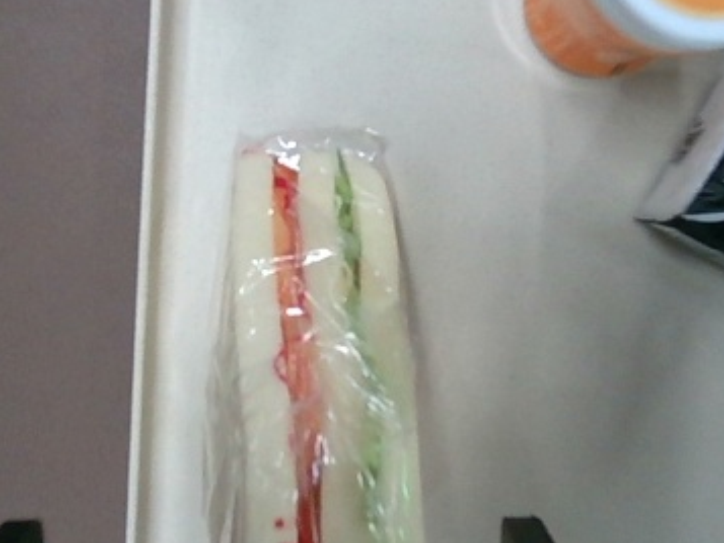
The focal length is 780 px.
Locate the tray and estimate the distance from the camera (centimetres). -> <181, 75>, 25.0 cm
